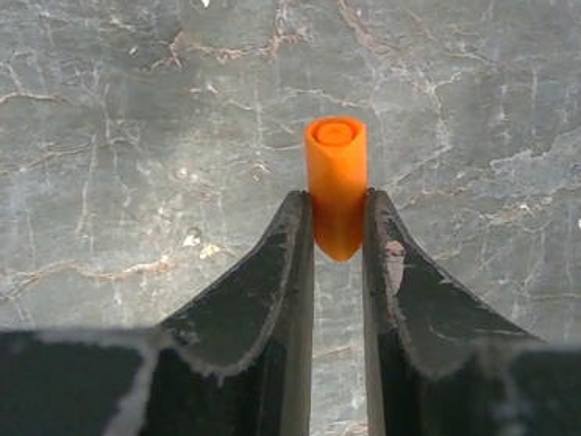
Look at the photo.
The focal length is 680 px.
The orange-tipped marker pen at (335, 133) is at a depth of 5.2 inches.
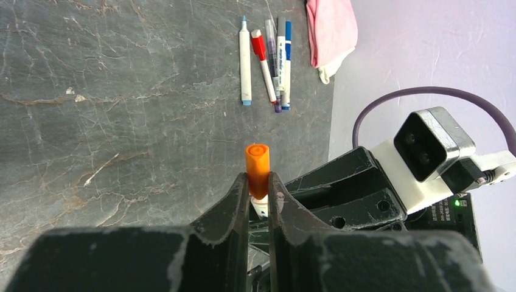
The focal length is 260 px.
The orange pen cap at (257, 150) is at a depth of 5.2 inches.
